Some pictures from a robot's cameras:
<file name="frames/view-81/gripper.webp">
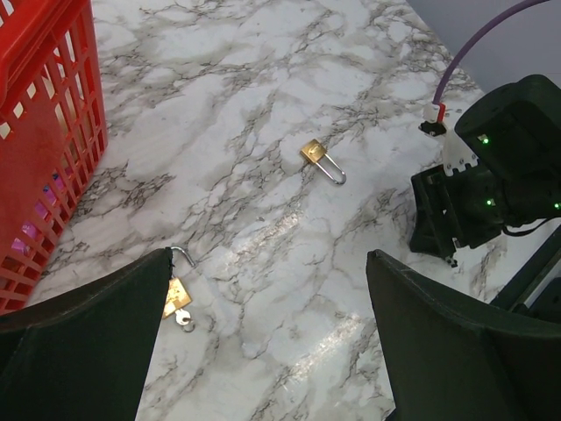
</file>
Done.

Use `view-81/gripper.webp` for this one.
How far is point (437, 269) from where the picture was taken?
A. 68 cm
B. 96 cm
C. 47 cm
C
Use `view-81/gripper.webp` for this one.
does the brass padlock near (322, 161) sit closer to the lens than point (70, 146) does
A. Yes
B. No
B
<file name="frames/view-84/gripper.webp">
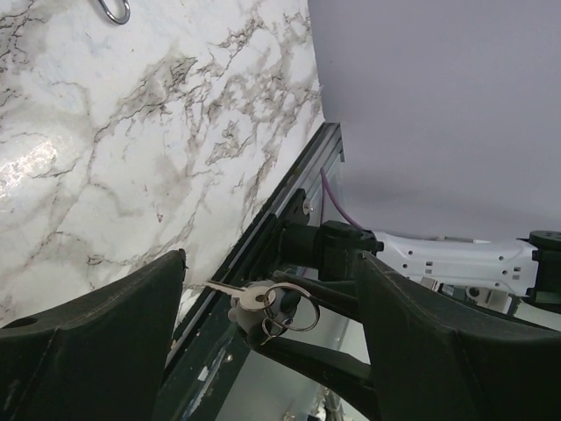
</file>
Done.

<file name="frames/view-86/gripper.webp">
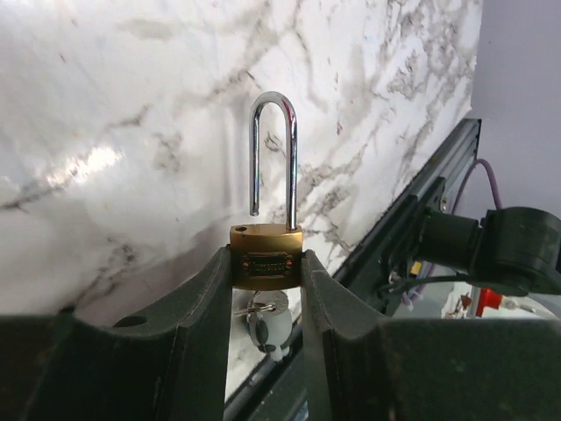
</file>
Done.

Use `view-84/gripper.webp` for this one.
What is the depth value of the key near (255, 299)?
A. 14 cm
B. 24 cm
A
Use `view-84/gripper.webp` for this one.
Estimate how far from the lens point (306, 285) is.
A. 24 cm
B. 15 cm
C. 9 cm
B
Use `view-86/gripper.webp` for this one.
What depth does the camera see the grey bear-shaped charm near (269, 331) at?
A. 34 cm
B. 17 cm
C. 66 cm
B
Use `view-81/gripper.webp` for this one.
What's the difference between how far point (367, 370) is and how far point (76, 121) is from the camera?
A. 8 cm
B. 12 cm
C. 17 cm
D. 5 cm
B
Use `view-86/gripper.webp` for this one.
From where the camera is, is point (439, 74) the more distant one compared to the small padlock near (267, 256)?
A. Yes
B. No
A
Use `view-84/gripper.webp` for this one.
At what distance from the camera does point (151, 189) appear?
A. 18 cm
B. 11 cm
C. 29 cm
C
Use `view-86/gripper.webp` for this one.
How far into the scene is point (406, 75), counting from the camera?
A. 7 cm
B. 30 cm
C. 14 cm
B
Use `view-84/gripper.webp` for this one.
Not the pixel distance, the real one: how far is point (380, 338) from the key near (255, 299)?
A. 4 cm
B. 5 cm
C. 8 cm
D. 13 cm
B
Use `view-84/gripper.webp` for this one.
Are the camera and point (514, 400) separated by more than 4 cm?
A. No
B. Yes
B
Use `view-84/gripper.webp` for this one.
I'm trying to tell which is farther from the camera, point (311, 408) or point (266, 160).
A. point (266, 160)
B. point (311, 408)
B
